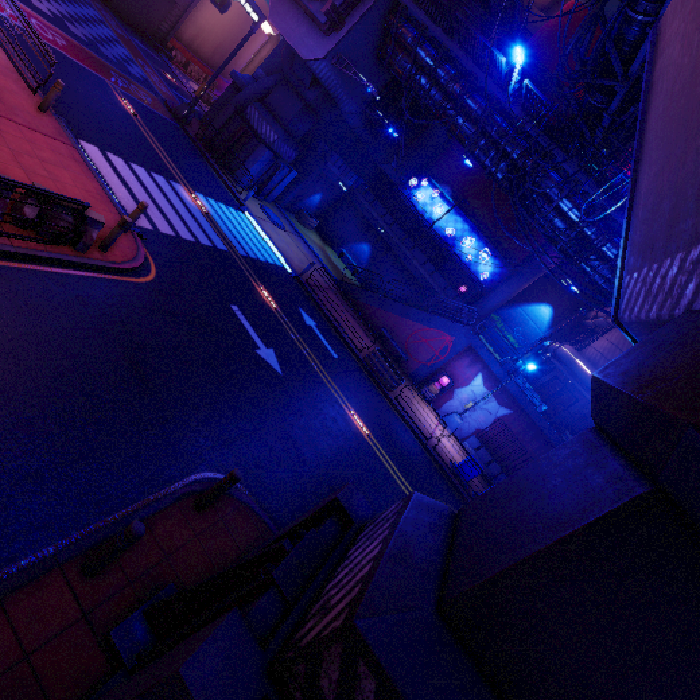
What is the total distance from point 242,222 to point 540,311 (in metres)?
31.9

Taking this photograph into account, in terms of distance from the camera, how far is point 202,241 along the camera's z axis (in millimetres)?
15843

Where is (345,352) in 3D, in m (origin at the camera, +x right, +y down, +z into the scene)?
(-0.27, 0.06, 20.84)

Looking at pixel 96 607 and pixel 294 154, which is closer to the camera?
pixel 96 607

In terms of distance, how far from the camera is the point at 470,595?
11.6 feet

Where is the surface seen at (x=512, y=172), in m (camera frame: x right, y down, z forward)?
(7.50, -8.27, 20.08)

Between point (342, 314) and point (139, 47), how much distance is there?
24597 mm

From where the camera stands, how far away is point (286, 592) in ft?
14.6

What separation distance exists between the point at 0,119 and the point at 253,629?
1315 centimetres

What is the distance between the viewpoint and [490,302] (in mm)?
36881

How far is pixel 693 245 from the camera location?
484 centimetres

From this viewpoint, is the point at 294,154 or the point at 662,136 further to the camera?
the point at 294,154

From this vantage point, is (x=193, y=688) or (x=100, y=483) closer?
(x=193, y=688)

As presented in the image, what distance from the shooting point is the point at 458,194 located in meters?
38.6

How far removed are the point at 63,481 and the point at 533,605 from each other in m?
6.26

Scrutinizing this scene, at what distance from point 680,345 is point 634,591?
83.1 inches

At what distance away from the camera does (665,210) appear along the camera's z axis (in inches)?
228

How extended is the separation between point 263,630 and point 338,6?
23570mm

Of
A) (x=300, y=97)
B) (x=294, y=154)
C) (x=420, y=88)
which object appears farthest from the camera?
(x=294, y=154)

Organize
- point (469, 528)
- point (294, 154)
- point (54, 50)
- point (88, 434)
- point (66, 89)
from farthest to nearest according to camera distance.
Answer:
point (294, 154) → point (54, 50) → point (66, 89) → point (88, 434) → point (469, 528)

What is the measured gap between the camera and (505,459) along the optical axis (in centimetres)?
2589

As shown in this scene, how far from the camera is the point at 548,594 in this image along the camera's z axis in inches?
132

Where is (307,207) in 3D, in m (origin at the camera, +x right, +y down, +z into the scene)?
(-3.29, -10.88, 32.36)
